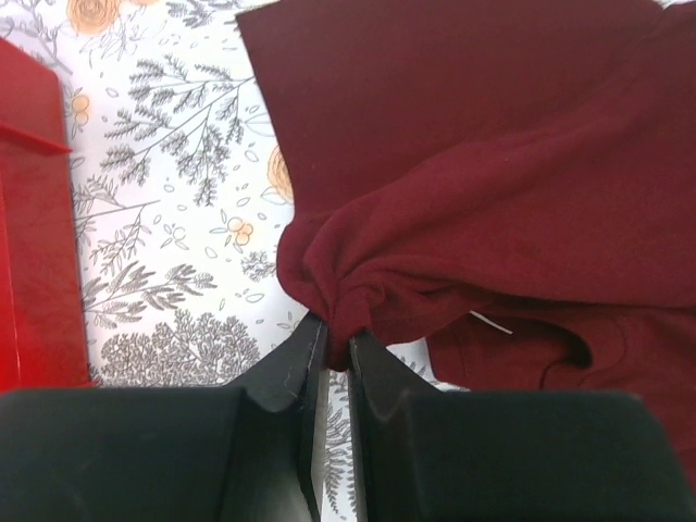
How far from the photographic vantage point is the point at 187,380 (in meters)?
0.256

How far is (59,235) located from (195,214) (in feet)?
0.272

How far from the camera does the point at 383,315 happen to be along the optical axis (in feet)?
0.569

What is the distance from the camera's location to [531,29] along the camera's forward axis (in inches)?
8.91

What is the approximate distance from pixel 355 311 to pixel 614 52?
203mm

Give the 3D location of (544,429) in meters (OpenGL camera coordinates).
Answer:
(0.015, -0.012, -0.031)

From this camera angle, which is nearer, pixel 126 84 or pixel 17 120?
pixel 17 120

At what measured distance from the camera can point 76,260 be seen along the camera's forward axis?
10.67 inches

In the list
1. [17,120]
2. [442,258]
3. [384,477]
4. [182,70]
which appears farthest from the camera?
[182,70]

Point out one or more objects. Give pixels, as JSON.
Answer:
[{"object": "maroon cloth", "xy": [359, 285]}]

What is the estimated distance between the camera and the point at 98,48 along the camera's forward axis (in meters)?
0.275

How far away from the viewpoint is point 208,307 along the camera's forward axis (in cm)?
25.5

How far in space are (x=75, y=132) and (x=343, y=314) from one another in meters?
0.245

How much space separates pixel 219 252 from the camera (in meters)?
0.255

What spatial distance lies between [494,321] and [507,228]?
0.151ft

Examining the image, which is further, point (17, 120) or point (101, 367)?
point (101, 367)

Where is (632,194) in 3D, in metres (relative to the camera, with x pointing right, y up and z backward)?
(0.145, 0.035, -0.209)

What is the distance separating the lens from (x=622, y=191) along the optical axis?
21.0cm
